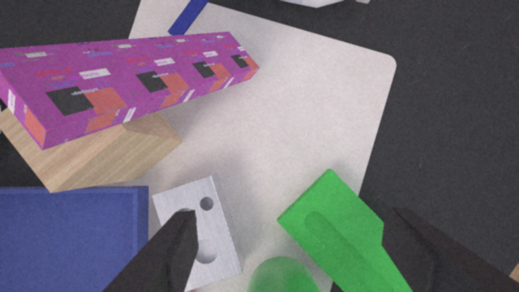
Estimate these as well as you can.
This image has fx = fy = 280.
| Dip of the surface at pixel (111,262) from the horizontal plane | 0° |
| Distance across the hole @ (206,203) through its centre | 1.4 cm |
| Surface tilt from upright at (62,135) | 0° |
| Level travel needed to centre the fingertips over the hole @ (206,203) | 7.4 cm |
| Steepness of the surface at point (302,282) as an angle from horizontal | 88° |
